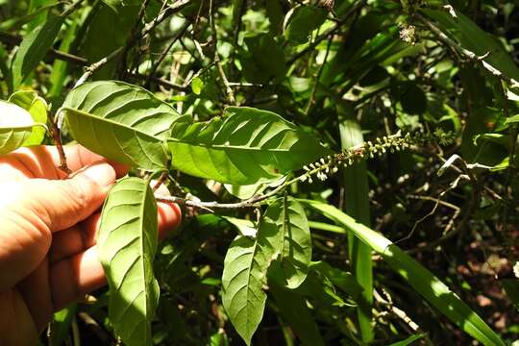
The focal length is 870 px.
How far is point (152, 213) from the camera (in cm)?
41.7
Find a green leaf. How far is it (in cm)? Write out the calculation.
Location: (241, 147)
Edge pixels: (170, 147), (326, 149)
Apparent size = sqrt((326 - 170)^2 + (149 - 147)^2) = 156 px
Real size ≈ 7.6 cm
Distance from the camera = focal length * real size / apparent size = 870 * 7.6 / 156 = 42.4 cm
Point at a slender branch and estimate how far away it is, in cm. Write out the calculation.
Location: (313, 168)
Edge pixels: (158, 200), (443, 139)
Apparent size = sqrt((443 - 158)^2 + (200 - 139)^2) = 291 px
Real size ≈ 14.5 cm
Distance from the camera = focal length * real size / apparent size = 870 * 14.5 / 291 = 43.4 cm
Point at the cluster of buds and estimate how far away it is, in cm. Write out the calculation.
Location: (370, 153)
Edge pixels: (299, 178), (453, 134)
Apparent size = sqrt((453 - 299)^2 + (178 - 134)^2) = 160 px
Real size ≈ 7.9 cm
Distance from the camera = focal length * real size / apparent size = 870 * 7.9 / 160 = 43.0 cm
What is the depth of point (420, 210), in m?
0.670
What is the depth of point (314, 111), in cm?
60.7
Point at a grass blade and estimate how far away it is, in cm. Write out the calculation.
Location: (361, 215)
Edge pixels: (348, 110), (367, 340)
Apparent size = sqrt((367 - 348)^2 + (340 - 110)^2) = 231 px
Real size ≈ 14.1 cm
Distance from the camera = focal length * real size / apparent size = 870 * 14.1 / 231 = 53.1 cm
